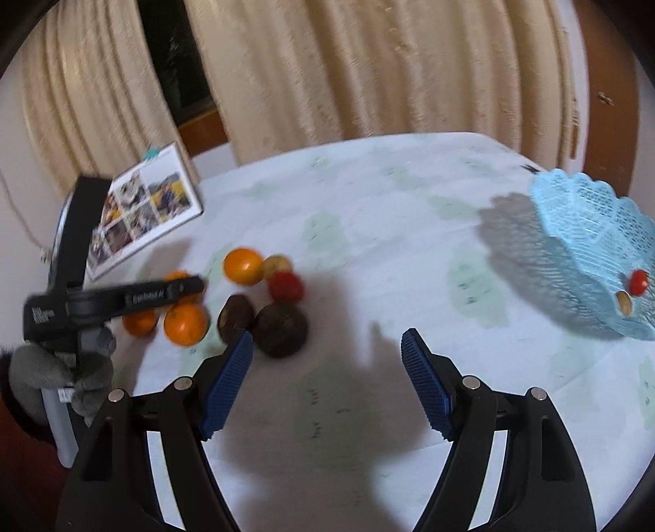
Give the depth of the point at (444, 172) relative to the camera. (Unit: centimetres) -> 32.0 centimetres or so.
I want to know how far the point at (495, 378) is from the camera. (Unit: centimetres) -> It's about 11.8 centimetres away.
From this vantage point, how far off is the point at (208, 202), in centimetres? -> The camera is 43.1 centimetres from the point at (208, 202).
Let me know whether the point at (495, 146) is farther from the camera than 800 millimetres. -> Nope.
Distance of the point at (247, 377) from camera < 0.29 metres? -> Yep.
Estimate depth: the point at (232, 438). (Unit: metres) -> 0.126 metres.
